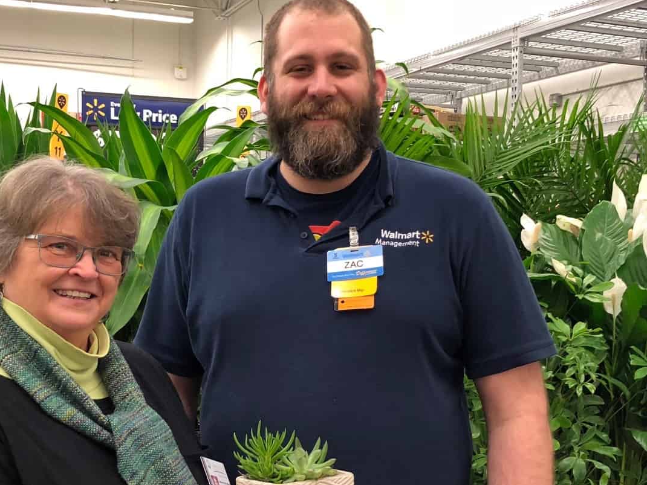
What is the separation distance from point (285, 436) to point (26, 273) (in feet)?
1.24

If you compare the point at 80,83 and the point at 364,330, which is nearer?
the point at 364,330

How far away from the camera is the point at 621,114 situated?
17.3ft

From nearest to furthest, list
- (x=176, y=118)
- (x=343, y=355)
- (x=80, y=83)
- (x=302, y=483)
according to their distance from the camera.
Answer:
(x=302, y=483) → (x=343, y=355) → (x=176, y=118) → (x=80, y=83)

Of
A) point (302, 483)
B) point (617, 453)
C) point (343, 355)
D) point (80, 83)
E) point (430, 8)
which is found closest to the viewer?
point (302, 483)

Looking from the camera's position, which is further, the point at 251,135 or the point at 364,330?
the point at 251,135

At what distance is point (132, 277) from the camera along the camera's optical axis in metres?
1.69

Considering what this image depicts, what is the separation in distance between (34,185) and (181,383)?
455mm

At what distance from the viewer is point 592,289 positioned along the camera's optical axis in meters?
1.59

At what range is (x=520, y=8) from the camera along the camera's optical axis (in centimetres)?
624

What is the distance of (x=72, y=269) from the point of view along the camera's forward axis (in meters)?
1.01

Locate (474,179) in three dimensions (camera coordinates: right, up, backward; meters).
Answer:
(0.35, 0.15, -2.09)

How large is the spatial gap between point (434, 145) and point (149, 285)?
866 millimetres

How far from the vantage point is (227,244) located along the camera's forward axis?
1234 millimetres

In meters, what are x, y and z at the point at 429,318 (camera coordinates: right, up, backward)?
(0.14, -0.10, -1.15)

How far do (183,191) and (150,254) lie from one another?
0.71ft

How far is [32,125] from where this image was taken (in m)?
2.32

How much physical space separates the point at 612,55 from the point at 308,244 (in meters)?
4.36

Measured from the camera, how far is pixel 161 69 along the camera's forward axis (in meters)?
12.4

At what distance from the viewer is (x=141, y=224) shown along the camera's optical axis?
1644mm

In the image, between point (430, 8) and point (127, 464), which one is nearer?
point (127, 464)

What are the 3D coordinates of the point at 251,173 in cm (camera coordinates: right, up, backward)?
(-11, 10, -129)

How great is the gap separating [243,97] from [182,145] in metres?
6.97
